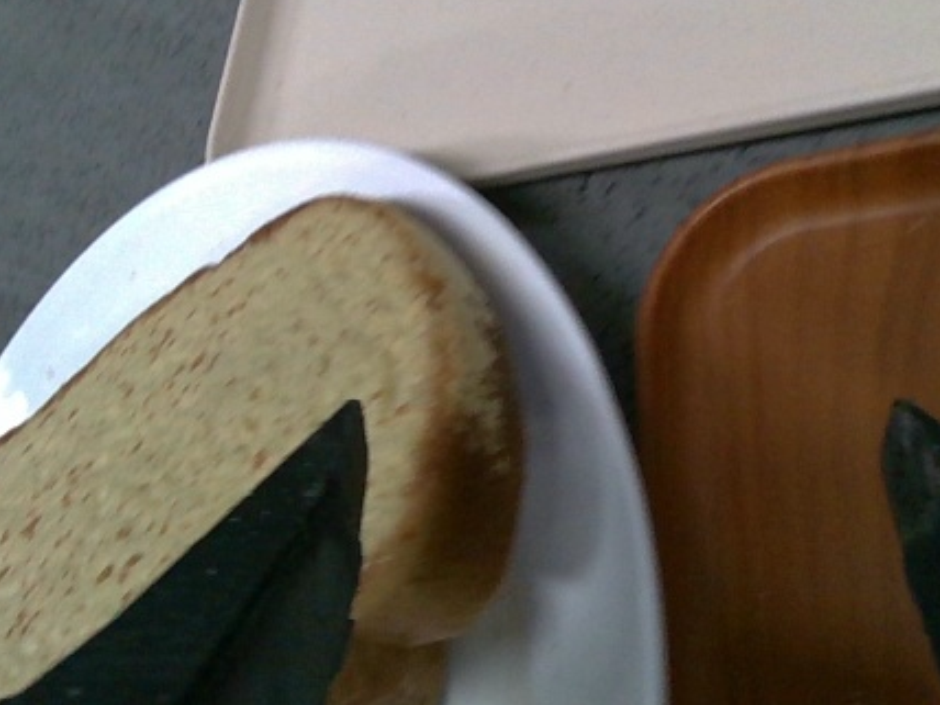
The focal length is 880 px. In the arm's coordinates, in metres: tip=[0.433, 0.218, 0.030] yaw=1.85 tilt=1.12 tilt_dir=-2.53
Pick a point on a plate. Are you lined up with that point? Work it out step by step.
Plate: at (558, 664)
Where the gripper would land, going straight down: (798, 510)
Error right in the picture ≈ -0.035 m
Error up in the picture ≈ -0.023 m
Picture right, in the arm's axes = (cos(yaw), sin(yaw)) = (cos(1.85), sin(1.85)) = (-0.276, 0.961)
Picture up, in the arm's axes = (-sin(yaw), cos(yaw)) = (-0.961, -0.276)
Move = error right × picture right + error up × picture up = -0.035 × (-0.276, 0.961) + (-0.023) × (-0.961, -0.276) = (0.032, -0.027) m
Goal = tip + move = (0.433, 0.218) + (0.032, -0.027) = (0.465, 0.191) m
Distance to move = √(0.032² + (-0.027)²) = 0.042 m
Lined up (within 0.02 m)? 0.042 ≥ 0.02, so no
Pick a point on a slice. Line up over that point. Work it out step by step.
Slice: at (343, 301)
Where the gripper would land, going straight down: (798, 510)
Error right in the picture ≈ -0.058 m
Error up in the picture ≈ 0.033 m
Picture right, in the arm's axes = (cos(yaw), sin(yaw)) = (cos(1.85), sin(1.85)) = (-0.276, 0.961)
Picture up, in the arm's axes = (-sin(yaw), cos(yaw)) = (-0.961, -0.276)
Move = error right × picture right + error up × picture up = -0.058 × (-0.276, 0.961) + 0.033 × (-0.961, -0.276) = (-0.016, -0.065) m
Goal = tip + move = (0.433, 0.218) + (-0.016, -0.065) = (0.417, 0.153) m
Distance to move = √((-0.016)² + (-0.065)²) = 0.067 m
Already lined up (within 0.02 m)? 0.067 ≥ 0.02, so no
